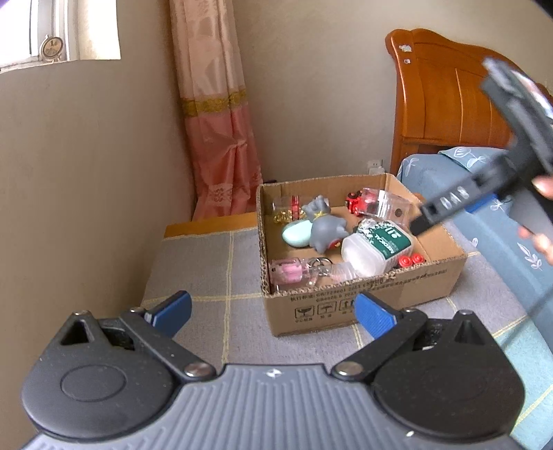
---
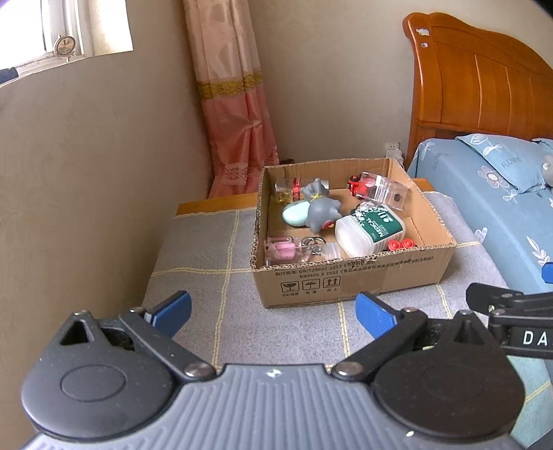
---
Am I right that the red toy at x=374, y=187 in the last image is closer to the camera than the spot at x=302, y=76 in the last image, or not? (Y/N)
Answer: Y
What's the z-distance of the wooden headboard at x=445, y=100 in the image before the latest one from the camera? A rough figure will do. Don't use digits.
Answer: eight hundred ninety-five millimetres
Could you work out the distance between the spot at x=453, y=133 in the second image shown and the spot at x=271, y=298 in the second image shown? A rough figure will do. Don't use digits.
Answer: one thousand one hundred eighty millimetres
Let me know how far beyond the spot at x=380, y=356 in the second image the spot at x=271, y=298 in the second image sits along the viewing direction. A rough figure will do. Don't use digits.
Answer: two hundred forty-one millimetres
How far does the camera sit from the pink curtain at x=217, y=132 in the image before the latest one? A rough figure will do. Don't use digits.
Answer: seven hundred ninety-five millimetres
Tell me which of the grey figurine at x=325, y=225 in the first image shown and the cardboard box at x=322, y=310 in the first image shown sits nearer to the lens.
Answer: the cardboard box
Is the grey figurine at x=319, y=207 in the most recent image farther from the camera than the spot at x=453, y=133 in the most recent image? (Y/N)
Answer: N
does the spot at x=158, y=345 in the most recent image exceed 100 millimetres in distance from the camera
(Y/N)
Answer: N
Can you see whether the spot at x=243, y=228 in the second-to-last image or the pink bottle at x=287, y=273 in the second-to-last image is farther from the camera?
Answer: the spot at x=243, y=228 in the second-to-last image
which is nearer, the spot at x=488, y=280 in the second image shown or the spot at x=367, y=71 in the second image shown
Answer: the spot at x=488, y=280 in the second image shown
